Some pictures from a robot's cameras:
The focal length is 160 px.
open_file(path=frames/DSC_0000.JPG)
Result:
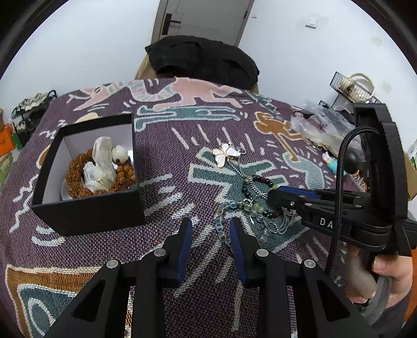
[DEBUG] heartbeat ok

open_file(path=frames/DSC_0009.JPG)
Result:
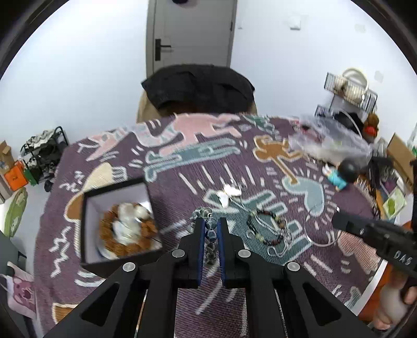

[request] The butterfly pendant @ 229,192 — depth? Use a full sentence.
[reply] The butterfly pendant @ 229,192 sits 0.270 metres from the camera.
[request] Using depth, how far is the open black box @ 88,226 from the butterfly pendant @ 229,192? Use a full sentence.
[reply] Measured point to point, the open black box @ 88,226 and the butterfly pendant @ 229,192 are 0.229 metres apart.
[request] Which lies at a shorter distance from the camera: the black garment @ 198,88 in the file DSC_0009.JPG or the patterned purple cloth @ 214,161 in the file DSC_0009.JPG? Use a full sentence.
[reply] Checking the black garment @ 198,88 in the file DSC_0009.JPG against the patterned purple cloth @ 214,161 in the file DSC_0009.JPG, the one with less depth is the patterned purple cloth.
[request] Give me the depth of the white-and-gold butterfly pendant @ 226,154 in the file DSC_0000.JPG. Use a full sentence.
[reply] The estimated depth of the white-and-gold butterfly pendant @ 226,154 in the file DSC_0000.JPG from the camera is 0.230 metres.
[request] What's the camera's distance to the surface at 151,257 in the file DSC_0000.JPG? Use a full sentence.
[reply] From the lens, the surface at 151,257 in the file DSC_0000.JPG is about 0.072 metres away.
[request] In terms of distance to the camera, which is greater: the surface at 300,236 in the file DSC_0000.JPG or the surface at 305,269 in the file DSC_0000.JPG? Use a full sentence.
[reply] Ranking the surface at 300,236 in the file DSC_0000.JPG and the surface at 305,269 in the file DSC_0000.JPG by depth, the farther comes out as the surface at 300,236 in the file DSC_0000.JPG.
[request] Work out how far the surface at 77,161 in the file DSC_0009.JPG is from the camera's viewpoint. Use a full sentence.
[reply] In camera coordinates, the surface at 77,161 in the file DSC_0009.JPG has a depth of 0.311 metres.
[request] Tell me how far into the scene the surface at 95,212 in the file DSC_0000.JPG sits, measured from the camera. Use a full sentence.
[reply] Along the camera's viewing axis, the surface at 95,212 in the file DSC_0000.JPG is 0.102 metres out.
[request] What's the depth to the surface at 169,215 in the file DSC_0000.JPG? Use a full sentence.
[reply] The distance from the camera to the surface at 169,215 in the file DSC_0000.JPG comes out to 0.162 metres.
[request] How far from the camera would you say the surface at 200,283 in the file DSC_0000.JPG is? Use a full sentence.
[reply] Looking through the camera, the surface at 200,283 in the file DSC_0000.JPG is about 0.124 metres away.
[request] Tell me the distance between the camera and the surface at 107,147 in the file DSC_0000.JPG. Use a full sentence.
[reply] The surface at 107,147 in the file DSC_0000.JPG is at a depth of 0.133 metres.
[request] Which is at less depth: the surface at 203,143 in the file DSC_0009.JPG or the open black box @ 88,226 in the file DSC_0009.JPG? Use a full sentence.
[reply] Between the open black box @ 88,226 in the file DSC_0009.JPG and the surface at 203,143 in the file DSC_0009.JPG, the nearer to the camera turns out to be the open black box @ 88,226 in the file DSC_0009.JPG.
